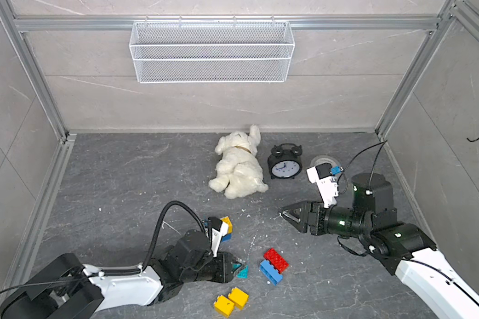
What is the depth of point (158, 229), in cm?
69.2
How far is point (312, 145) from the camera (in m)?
1.196
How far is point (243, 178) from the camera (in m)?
0.991
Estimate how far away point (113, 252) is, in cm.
93.7
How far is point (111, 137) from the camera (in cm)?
122.0
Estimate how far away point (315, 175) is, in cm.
70.7
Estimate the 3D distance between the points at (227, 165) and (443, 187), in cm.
64.1
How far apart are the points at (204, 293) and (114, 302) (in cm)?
37.6
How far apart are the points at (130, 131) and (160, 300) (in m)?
0.737
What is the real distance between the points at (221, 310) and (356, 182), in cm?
44.9
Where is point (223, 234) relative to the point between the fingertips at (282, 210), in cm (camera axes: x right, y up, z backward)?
-13.2, -6.4, -4.4
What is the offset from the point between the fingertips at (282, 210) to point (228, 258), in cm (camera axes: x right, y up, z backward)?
-12.5, -10.7, 0.8
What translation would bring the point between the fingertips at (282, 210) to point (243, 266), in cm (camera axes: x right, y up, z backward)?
-8.3, -14.6, -5.8
